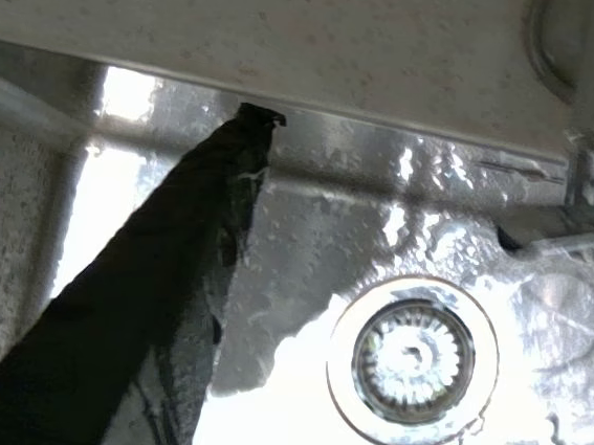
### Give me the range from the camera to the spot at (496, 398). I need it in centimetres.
44.9 cm

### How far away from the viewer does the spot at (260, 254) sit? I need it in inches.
18.0 in

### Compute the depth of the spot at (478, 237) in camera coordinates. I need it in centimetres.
44.6 cm

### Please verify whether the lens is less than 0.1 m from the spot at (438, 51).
nope

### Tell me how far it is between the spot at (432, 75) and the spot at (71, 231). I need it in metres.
0.292 m

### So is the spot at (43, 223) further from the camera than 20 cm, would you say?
yep

